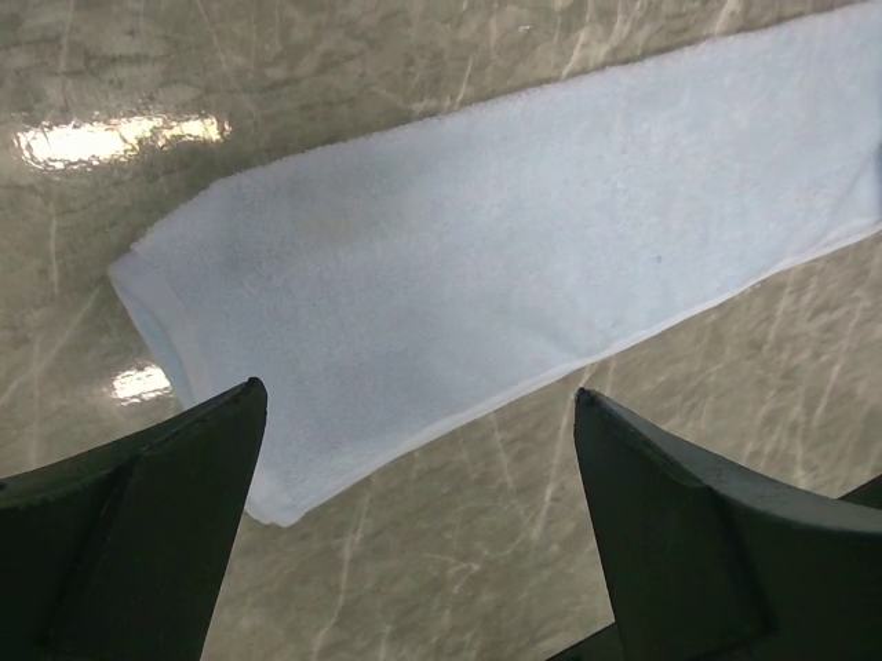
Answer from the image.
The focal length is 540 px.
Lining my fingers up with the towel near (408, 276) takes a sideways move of 1.1 cm left.
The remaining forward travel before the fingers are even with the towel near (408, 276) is 11.8 cm.
